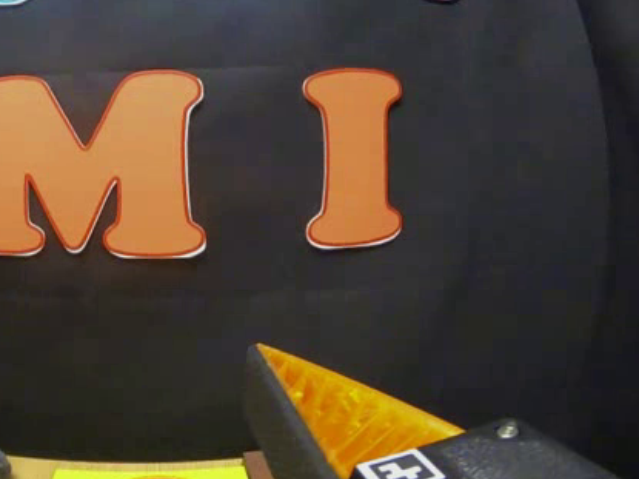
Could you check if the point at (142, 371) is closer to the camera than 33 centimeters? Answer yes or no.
no

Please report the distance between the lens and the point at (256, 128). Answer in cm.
about 69.6 centimeters

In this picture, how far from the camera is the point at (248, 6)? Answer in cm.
about 66.9 centimeters

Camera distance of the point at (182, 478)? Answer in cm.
about 57.8 centimeters

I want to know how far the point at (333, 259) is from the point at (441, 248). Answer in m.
about 0.178 meters

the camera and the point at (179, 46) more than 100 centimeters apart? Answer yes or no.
no

